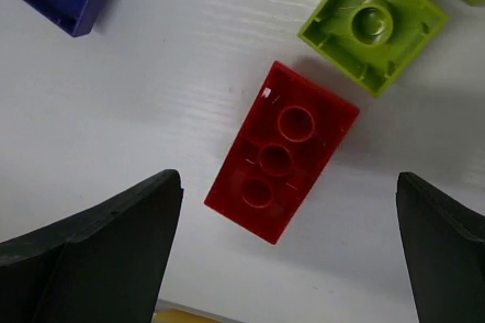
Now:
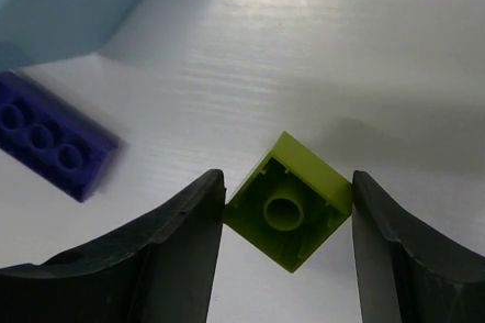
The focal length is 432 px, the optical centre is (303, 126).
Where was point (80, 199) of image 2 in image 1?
[73, 33]
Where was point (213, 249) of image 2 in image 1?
on the gripper
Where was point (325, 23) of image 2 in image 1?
out of view
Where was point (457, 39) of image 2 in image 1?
out of view
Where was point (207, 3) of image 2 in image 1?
out of view
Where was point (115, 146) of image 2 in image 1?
out of view
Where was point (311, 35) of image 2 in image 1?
out of view
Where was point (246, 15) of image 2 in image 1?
out of view
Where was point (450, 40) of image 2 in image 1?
out of view
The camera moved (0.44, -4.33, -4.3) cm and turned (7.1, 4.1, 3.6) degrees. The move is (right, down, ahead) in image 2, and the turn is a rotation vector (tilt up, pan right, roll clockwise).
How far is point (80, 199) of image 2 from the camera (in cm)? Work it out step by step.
Match in image 1: (73, 33)
Lens distortion: small
Corrected for the turn = (73, 33) rotated by (-7.1, -4.1, -3.6) degrees = (32, 101)
Shift in y = 101 - 199 = -98 px
Pixels from centre = 101 - 126 = -25 px
Depth = (focal length * move down - pixels from centre * move ahead) / shift = (432 * (-4.33) - (-25) * (-4.3)) / (-98) = (-1870.56 - 107.5) / (-98) = -1978.06 / (-98) = 20.2 cm
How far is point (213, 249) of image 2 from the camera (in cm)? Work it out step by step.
Match in image 1: it moves with the camera, so can't triangulate
Depth ~ 12.7 cm
